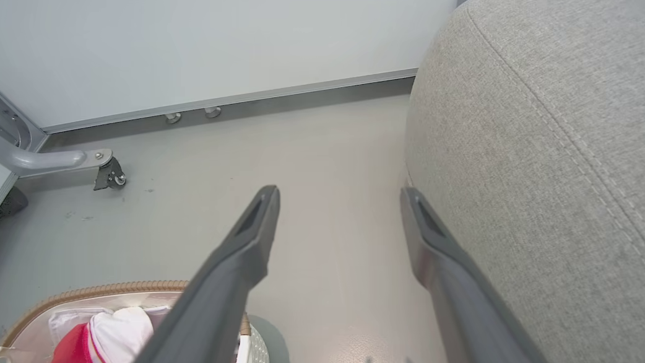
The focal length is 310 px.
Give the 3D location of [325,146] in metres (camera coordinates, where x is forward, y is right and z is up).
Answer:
(0.626, 0.008, 0.072)

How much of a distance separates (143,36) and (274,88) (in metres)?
0.251

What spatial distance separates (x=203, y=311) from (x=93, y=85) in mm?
729

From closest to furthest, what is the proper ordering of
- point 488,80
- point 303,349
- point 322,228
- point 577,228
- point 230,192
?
point 577,228, point 488,80, point 303,349, point 322,228, point 230,192

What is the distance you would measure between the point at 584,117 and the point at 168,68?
2.116ft

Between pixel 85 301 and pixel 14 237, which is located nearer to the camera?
pixel 85 301

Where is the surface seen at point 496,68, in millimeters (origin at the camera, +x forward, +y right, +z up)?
(217, 129, 84)

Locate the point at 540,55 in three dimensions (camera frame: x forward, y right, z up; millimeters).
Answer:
(195, 148, 85)

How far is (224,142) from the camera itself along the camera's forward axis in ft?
2.230

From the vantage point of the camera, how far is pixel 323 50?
0.572 m

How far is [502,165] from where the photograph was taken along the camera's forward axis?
0.197 metres

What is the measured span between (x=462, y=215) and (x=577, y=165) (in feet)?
0.306

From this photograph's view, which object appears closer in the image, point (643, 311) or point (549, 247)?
point (643, 311)

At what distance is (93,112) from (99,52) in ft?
0.538

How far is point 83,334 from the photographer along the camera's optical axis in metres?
0.351

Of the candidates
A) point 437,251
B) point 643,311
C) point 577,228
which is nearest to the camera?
point 437,251

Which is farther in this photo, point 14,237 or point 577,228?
point 14,237

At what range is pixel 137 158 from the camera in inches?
27.29

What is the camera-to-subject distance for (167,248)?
0.542m

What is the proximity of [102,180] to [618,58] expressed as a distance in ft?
2.458

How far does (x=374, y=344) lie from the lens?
0.404 meters

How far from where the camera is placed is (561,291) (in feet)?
0.501

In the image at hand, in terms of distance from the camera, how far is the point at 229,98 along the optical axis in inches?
25.63
